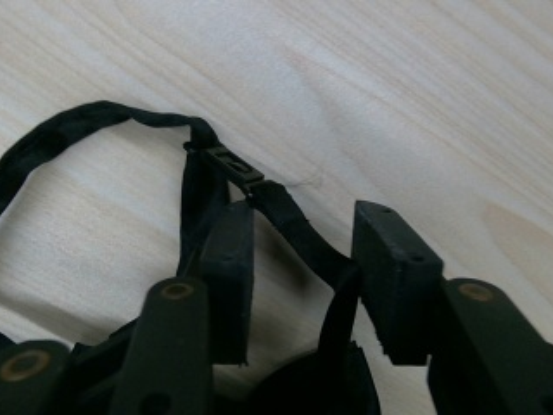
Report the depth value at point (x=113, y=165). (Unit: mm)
111 millimetres.
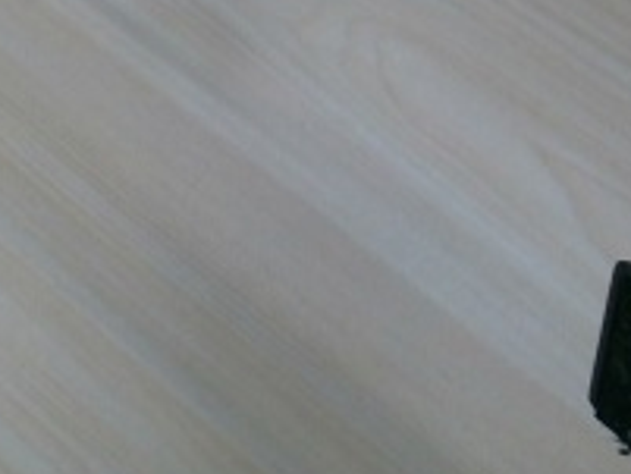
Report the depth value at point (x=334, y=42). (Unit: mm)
264 millimetres.
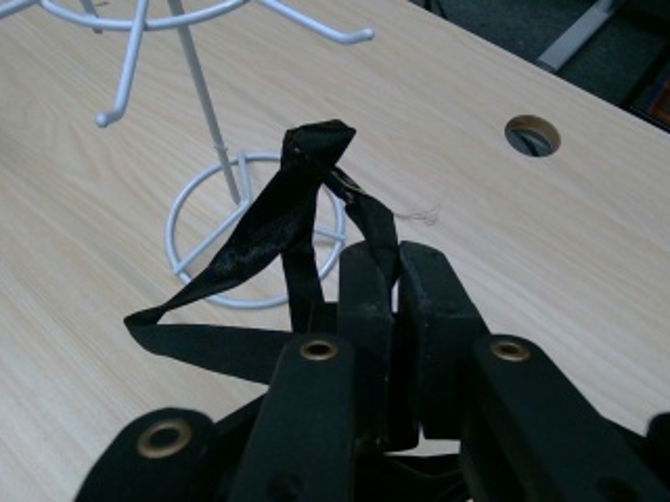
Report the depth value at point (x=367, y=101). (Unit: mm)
420 millimetres.
